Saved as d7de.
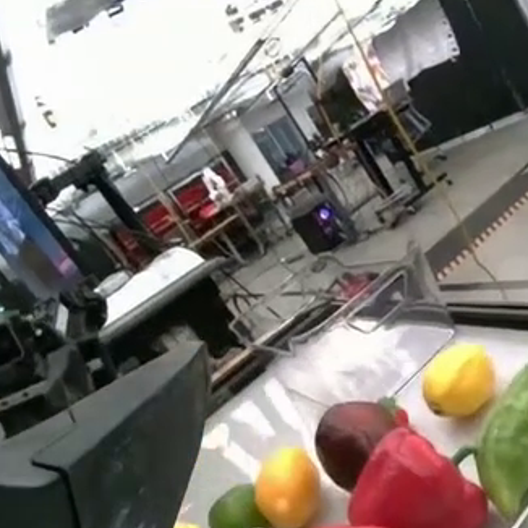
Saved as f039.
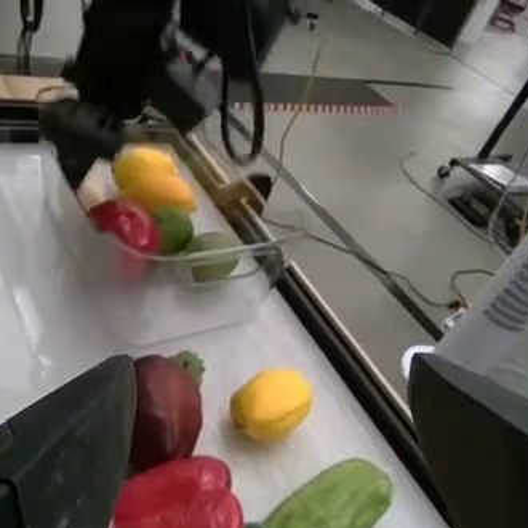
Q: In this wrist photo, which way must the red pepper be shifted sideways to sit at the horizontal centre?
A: right
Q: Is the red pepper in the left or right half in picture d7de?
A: right
